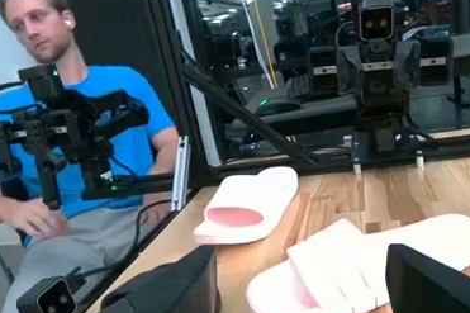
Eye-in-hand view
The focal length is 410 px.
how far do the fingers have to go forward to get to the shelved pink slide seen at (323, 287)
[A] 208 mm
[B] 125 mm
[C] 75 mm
A
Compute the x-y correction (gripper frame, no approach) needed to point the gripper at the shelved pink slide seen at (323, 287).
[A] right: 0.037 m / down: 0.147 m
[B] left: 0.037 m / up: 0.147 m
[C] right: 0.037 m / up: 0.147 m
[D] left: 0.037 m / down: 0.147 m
A
